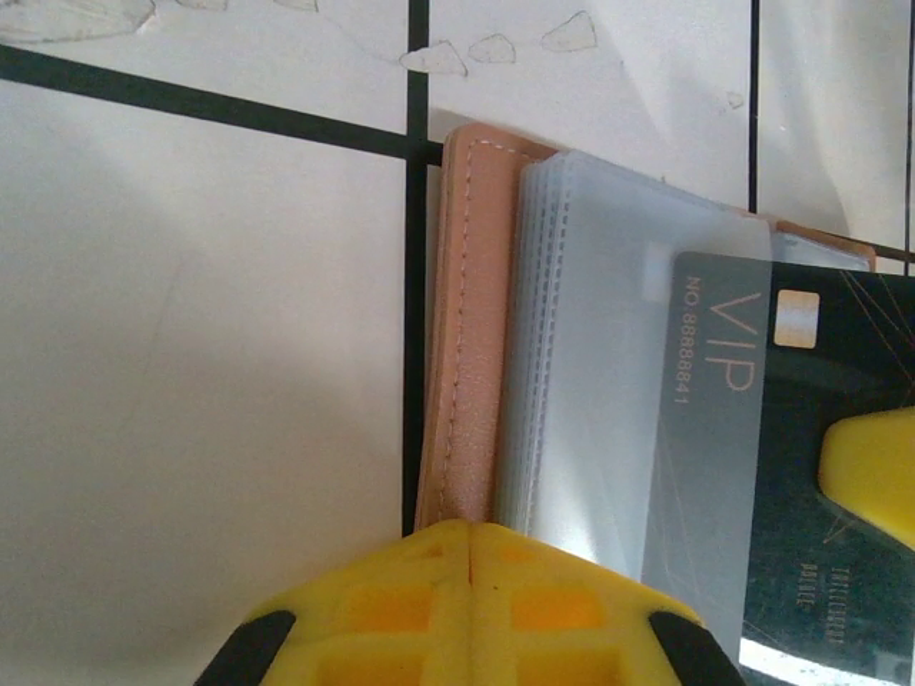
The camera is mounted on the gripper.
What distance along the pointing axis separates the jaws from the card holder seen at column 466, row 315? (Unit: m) 0.016 m
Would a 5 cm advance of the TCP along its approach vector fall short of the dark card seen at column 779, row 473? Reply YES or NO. NO
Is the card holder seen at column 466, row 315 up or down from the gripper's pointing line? up
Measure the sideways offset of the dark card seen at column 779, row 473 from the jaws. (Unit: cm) right 6.6 cm
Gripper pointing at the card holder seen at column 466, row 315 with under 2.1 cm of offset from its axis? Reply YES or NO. NO
